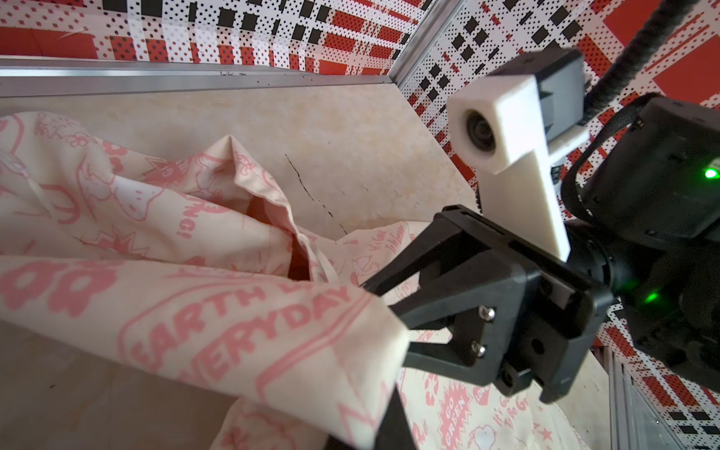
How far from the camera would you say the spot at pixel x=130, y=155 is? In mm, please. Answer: The spot at pixel x=130, y=155 sits about 212 millimetres away.
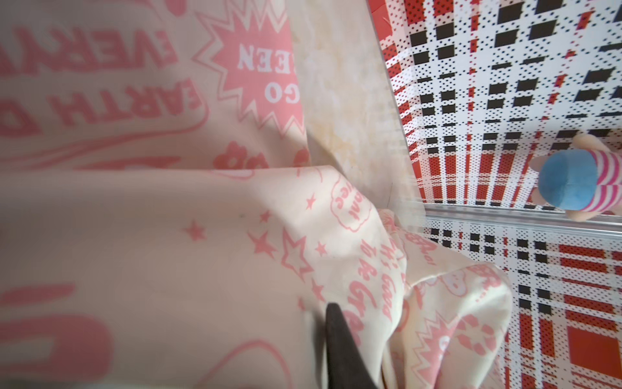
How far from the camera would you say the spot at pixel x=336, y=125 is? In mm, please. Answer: The spot at pixel x=336, y=125 sits about 197 millimetres away.
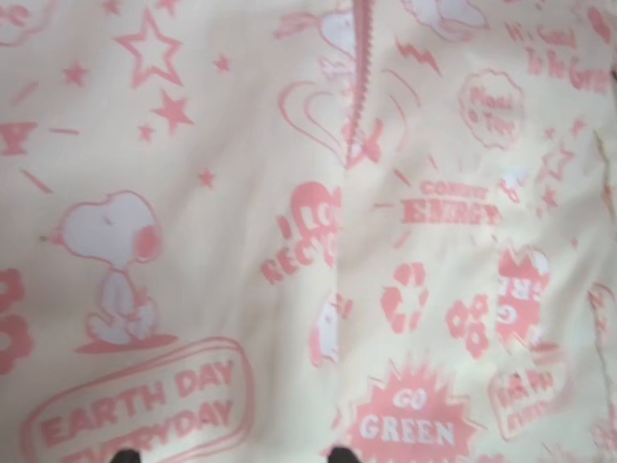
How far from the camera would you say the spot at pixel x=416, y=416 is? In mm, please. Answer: The spot at pixel x=416, y=416 sits about 202 millimetres away.
